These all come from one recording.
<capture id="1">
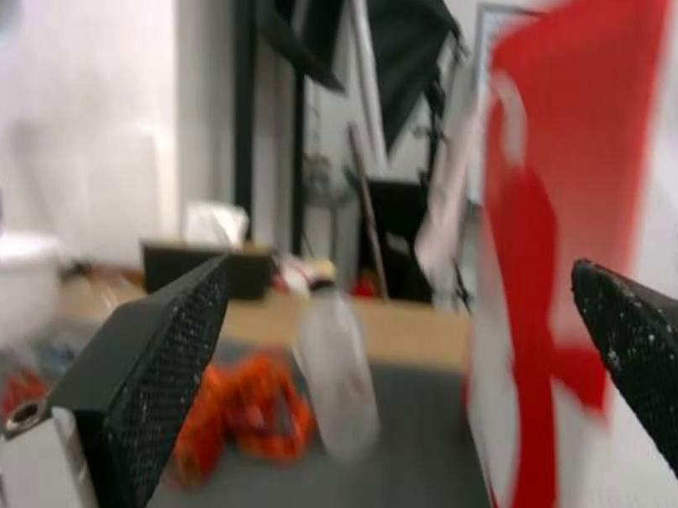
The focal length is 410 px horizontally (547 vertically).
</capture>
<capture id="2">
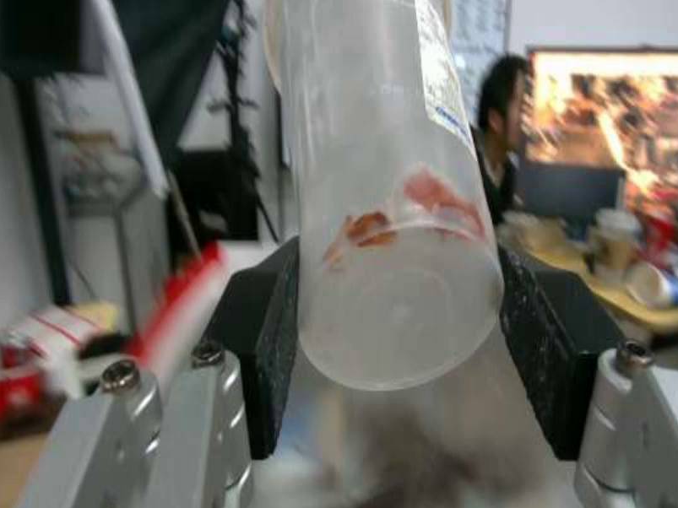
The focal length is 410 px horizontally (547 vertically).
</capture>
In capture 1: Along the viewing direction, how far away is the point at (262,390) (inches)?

17

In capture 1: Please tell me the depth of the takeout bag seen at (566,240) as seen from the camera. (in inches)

8

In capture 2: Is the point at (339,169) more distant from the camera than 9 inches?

No

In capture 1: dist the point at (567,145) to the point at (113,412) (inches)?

8

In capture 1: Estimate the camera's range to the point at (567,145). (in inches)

8

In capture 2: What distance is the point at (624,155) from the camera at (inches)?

41

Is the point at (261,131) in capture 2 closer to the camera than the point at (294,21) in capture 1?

No

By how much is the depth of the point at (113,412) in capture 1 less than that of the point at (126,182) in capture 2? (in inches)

68

